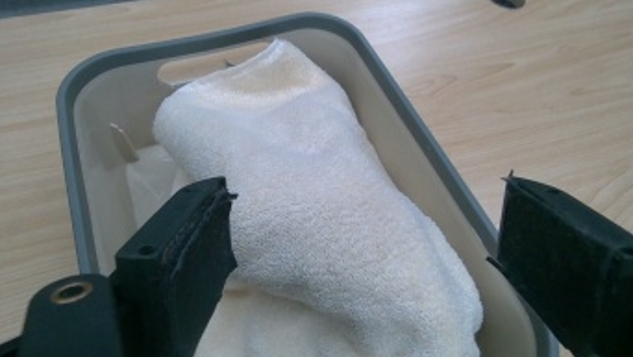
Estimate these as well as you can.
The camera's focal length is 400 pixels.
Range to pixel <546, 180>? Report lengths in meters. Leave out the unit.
0.339

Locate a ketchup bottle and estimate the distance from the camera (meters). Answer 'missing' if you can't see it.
missing

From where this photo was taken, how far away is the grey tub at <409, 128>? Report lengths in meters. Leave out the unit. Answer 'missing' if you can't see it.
0.248

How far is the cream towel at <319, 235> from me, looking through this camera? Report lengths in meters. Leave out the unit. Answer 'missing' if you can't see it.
0.161

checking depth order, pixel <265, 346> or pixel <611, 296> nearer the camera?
pixel <611, 296>

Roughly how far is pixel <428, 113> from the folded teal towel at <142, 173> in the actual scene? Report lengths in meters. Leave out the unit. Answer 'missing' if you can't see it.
missing

